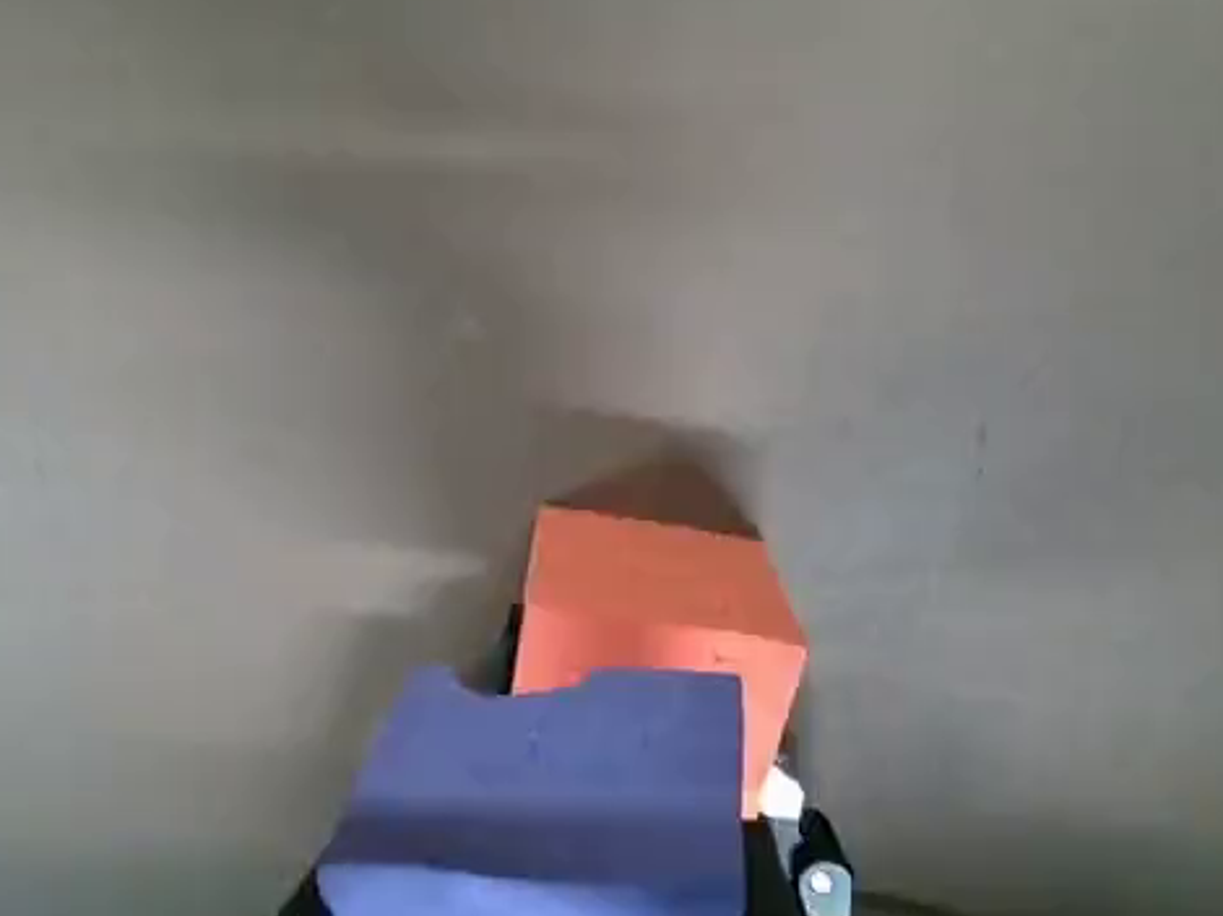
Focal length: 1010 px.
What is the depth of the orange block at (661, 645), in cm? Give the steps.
Actual size: about 5.6 cm
Edge pixels: (523, 599), (797, 691)
Apparent size = sqrt((797 - 523)^2 + (691 - 599)^2) = 289 px
Distance from the camera = focal length * actual size / apparent size = 1010 * 5.6 / 289 = 19.6 cm
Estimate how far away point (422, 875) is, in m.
0.125
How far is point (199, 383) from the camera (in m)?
0.250
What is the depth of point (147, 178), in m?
0.234
